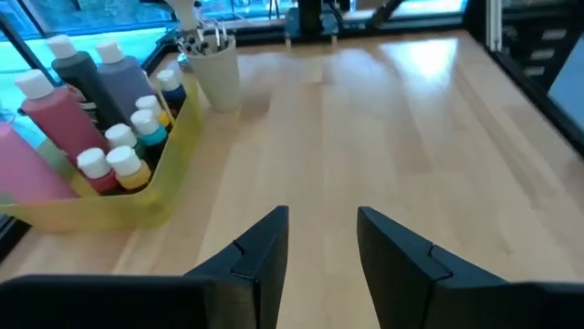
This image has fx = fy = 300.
How far apart are the fingertips and the small yellow bottle at (130,167)? Measure in millimeters. Roughly is fine.
274 mm

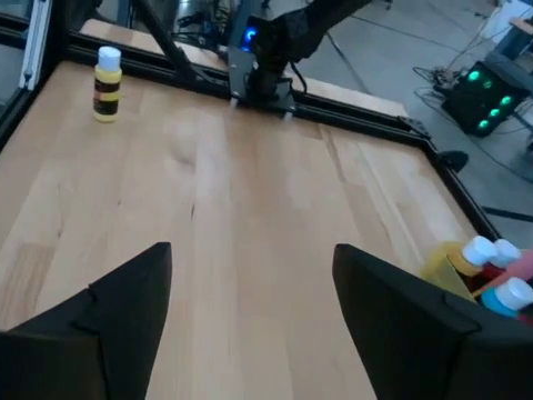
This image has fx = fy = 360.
How far apart are the fingertips and the white cap at (516,295)? Measure in millimeters. Roughly is fine.
385 mm

